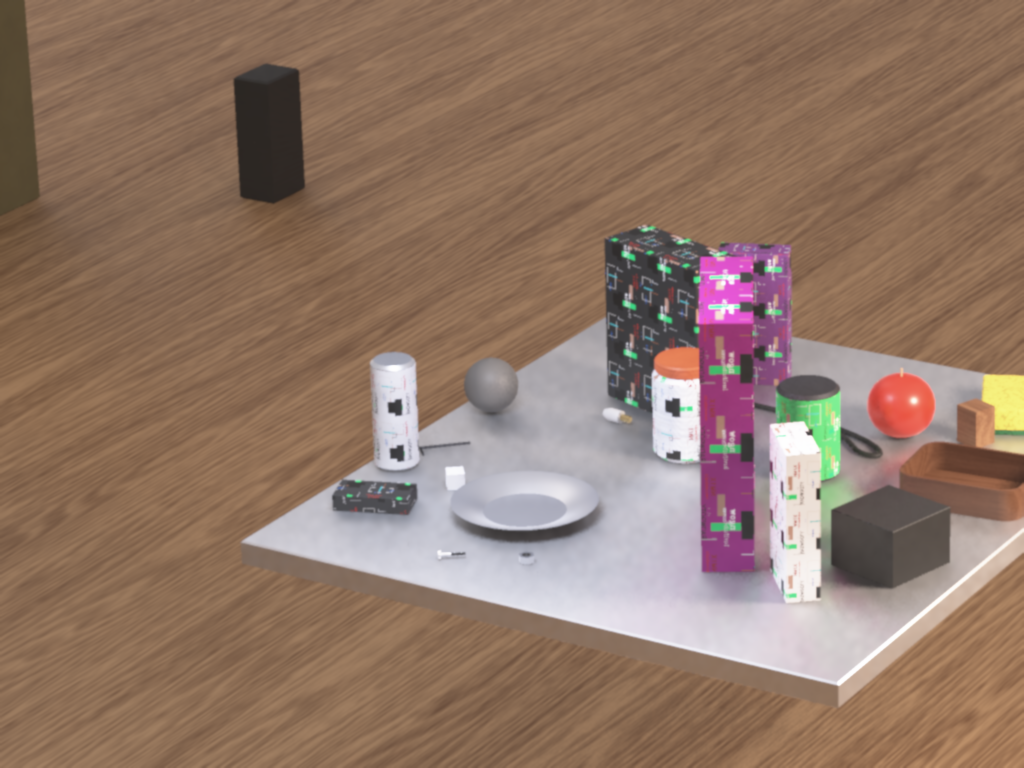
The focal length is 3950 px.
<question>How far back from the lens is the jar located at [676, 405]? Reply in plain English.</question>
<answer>The jar located at [676, 405] sits 4.6m from the camera.</answer>
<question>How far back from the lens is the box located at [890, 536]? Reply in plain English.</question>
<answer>The box located at [890, 536] sits 4.3m from the camera.</answer>
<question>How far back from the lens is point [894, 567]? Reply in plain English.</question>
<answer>Point [894, 567] sits 4.3m from the camera.</answer>
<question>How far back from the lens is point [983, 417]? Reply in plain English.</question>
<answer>Point [983, 417] sits 4.7m from the camera.</answer>
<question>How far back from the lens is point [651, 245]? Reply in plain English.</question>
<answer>Point [651, 245] sits 4.8m from the camera.</answer>
